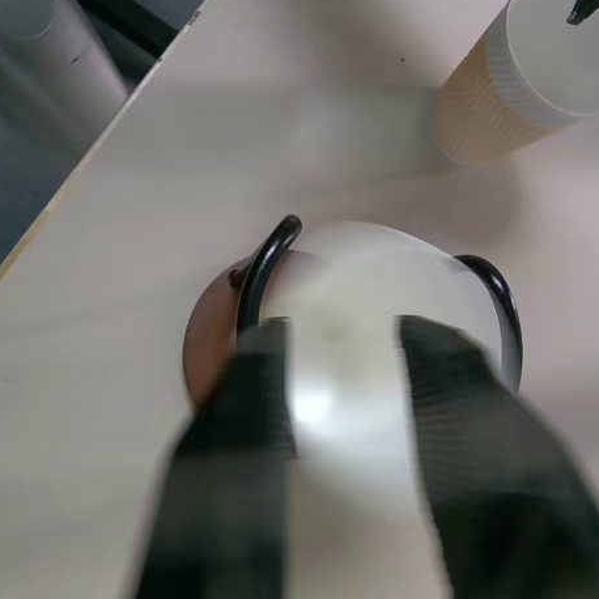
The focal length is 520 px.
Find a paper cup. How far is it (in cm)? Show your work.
Position in the image: (512, 107)
Edge pixels: (476, 44), (577, 121)
Size in the image = √((577 - 476)² + (121 - 44)²) = 127 px
Real size ≈ 6.2 cm
Depth = focal length × real size / size in the image = 520 × 6.2 / 127 = 25.4 cm
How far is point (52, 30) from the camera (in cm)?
38.9
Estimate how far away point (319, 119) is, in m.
0.30
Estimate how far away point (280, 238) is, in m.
0.16
